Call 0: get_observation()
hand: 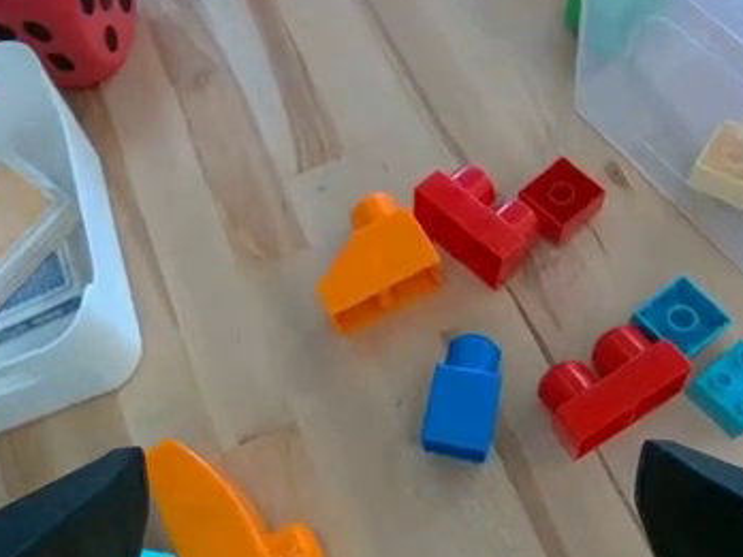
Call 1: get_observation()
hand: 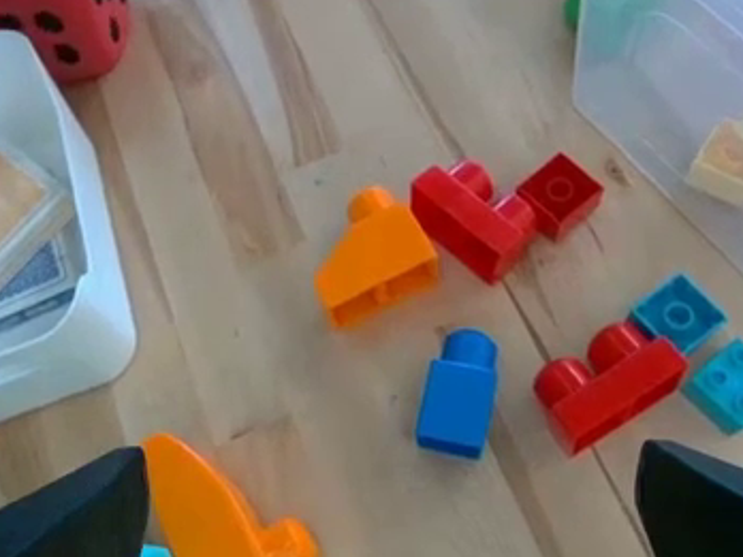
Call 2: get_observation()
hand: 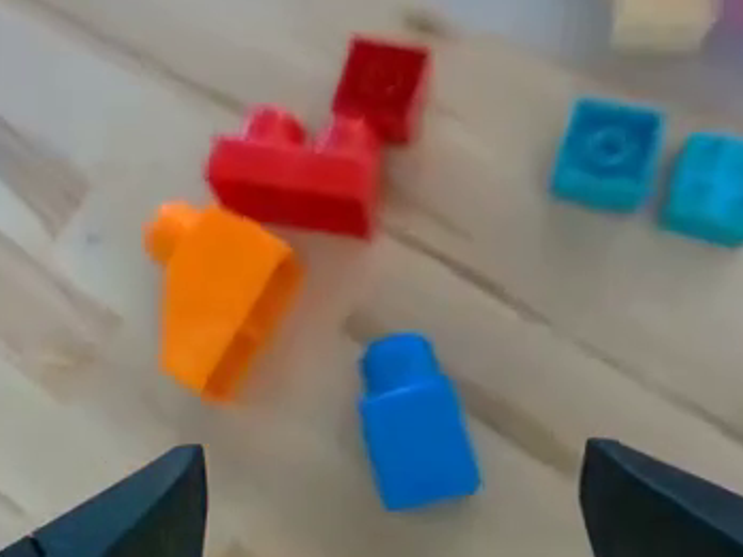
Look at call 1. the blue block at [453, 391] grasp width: 0.03 metres
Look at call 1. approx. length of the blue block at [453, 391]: 0.06 metres
